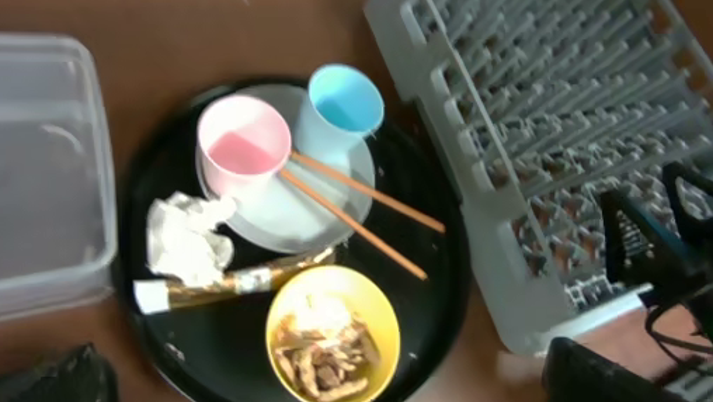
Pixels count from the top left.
Q: Tell me the distance from the viewpoint to the spot at x=505, y=196. Reply in plain English.
A: Roughly 18.7 inches.
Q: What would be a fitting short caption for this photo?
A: Tabletop clutter beside a dish rack
Q: Straight-line distance, the spot at x=49, y=31 to the bowl at x=333, y=336? Reply in plain English.
A: Close to 16.2 inches.
Q: Need the farther of the bowl at x=333, y=336 and the spot at x=611, y=339 from the camera. Reply in plain English.
A: The spot at x=611, y=339 is further away.
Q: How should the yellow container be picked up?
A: Keep it upright so the pieces inside don't spill out.
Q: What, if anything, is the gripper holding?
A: Nothing
